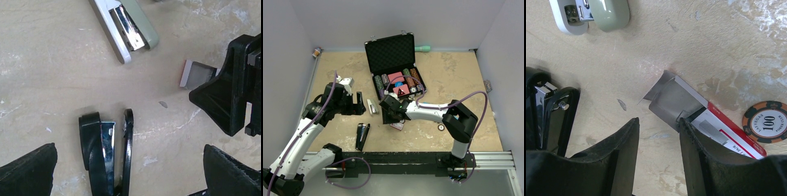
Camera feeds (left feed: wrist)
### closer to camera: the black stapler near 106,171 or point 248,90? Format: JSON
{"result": "point 248,90"}

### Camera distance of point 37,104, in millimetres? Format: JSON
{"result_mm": 305}

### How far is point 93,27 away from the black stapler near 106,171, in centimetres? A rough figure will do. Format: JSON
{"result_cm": 17}

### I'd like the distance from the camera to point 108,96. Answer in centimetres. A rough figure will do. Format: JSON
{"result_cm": 32}

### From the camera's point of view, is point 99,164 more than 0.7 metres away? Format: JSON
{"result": false}

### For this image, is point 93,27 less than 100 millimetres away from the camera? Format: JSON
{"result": false}

